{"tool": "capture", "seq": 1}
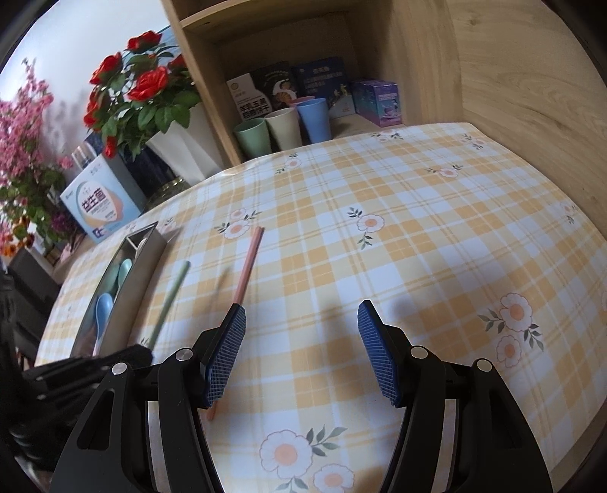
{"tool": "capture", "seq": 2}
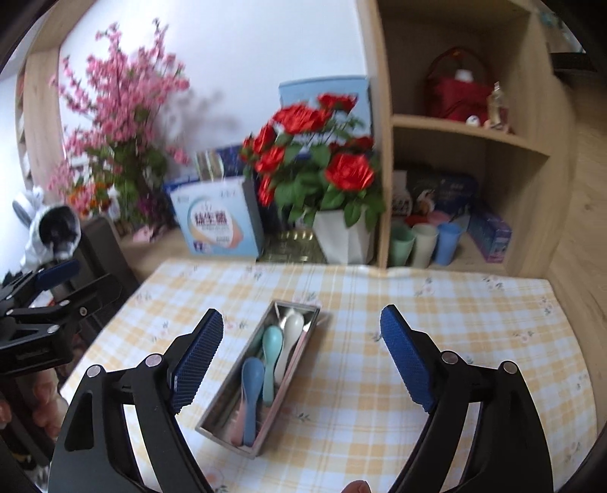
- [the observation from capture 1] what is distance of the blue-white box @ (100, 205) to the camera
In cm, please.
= 51.4
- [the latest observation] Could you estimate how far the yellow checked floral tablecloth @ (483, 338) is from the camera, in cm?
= 32.6
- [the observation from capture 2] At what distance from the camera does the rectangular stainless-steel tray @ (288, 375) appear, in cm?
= 33.3
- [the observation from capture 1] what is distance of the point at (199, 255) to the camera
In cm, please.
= 29.7
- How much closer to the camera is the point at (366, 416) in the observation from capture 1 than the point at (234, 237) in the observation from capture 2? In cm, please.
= 57.0
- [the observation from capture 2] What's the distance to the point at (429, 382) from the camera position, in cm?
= 6.3
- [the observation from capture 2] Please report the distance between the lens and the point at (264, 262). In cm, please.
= 67.8
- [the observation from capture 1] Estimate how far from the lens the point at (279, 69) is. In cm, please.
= 46.6
